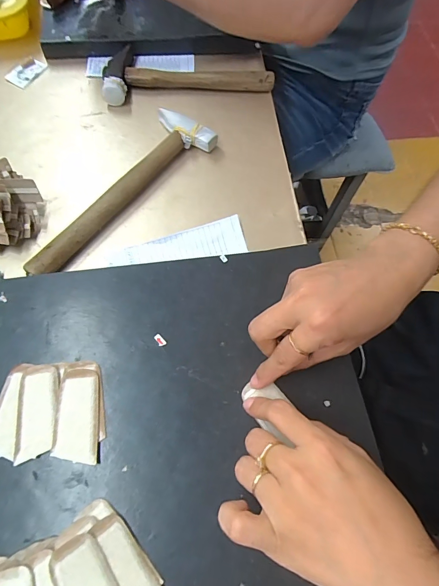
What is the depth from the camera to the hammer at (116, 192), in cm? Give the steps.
Edges: (24, 269), (204, 126)
True span across the line of sight ≈ 25.2 cm
Apparent span = √((204 − 24)² + (269 − 126)²) = 230 px
Focal length ≈ 340 px
Depth = focal length × true span / apparent span = 340 × 25.2 / 230 = 37.3 cm
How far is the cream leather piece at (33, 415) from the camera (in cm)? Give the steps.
Edges: (44, 365), (33, 459)
True span across the line of sight ≈ 7.4 cm
Apparent span = √((44 − 33)² + (459 − 365)²) = 95 px
Depth = focal length × true span / apparent span = 340 × 7.4 / 95 = 26.5 cm
